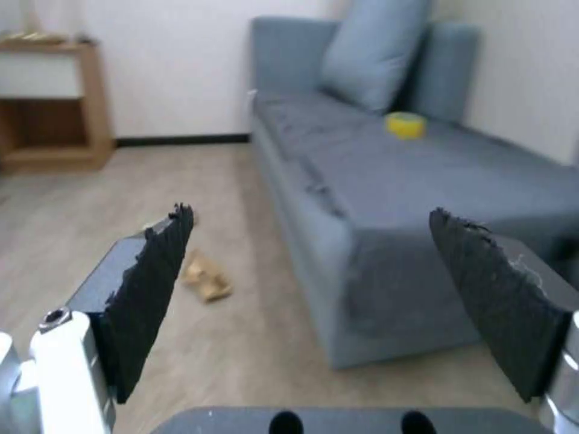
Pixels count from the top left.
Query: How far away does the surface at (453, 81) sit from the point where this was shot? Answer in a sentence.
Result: Its depth is about 45.1 inches.
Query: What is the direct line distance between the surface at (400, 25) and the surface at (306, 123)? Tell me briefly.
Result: Estimated: 21.2 inches.
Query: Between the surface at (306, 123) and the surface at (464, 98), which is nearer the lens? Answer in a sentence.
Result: The surface at (306, 123) is nearer the lens.
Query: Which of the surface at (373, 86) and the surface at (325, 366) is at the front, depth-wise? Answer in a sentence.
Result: The surface at (325, 366) is nearer.
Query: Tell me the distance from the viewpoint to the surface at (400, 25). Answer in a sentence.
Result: I'd say 46.2 inches.
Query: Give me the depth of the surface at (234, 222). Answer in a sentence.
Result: I'd say 46.6 inches.
